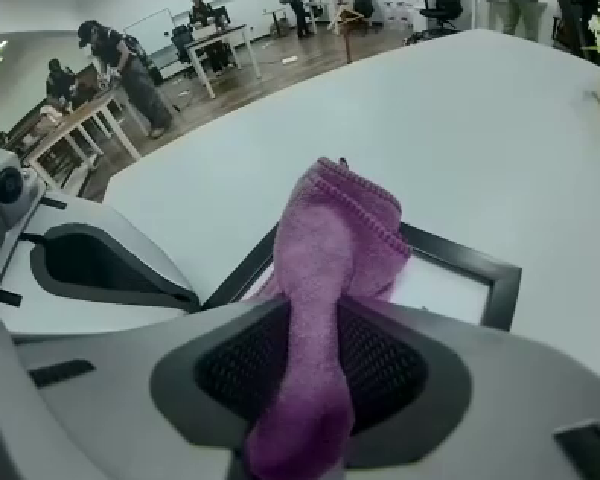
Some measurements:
- Depth of the cloth at column 334, row 249 from the viewer in cm?
- 11.8 cm
- Next: the spot at pixel column 485, row 48 or the spot at pixel column 145, row 322, which is closer to the camera?
- the spot at pixel column 145, row 322
- How far are the cloth at column 334, row 249 and the spot at pixel column 372, row 171 from each other in cm?
- 10.5 cm
